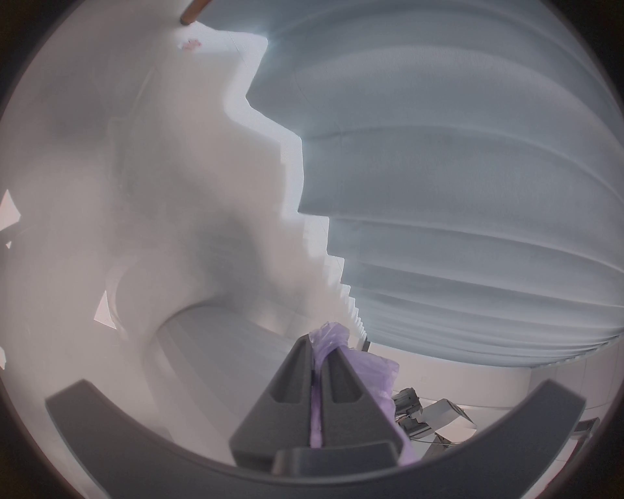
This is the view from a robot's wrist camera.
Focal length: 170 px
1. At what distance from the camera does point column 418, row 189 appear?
209 millimeters
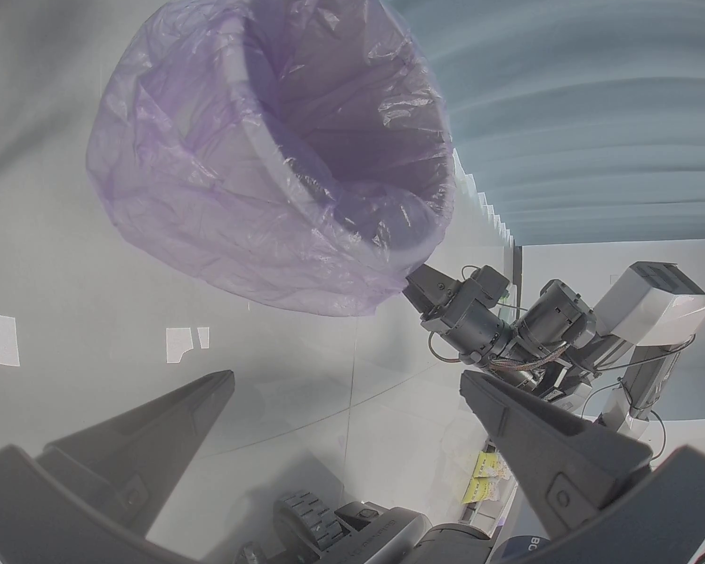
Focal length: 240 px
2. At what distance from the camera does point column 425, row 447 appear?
828 millimeters
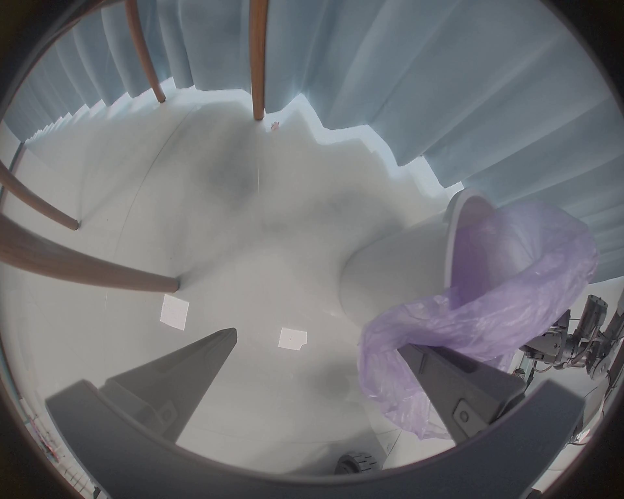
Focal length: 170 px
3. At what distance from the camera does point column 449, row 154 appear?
330 millimeters
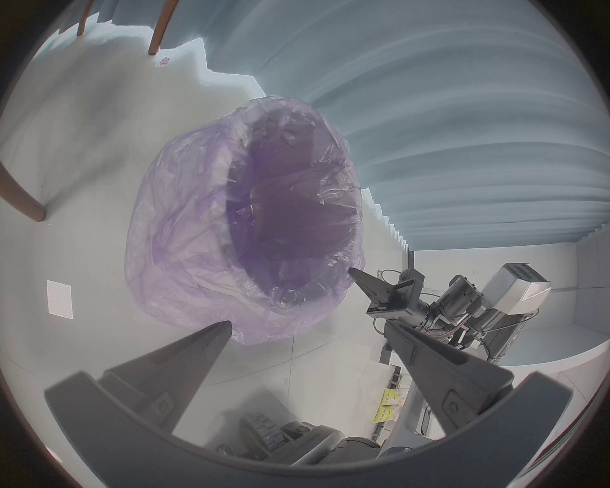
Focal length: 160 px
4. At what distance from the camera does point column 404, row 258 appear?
1871 millimeters
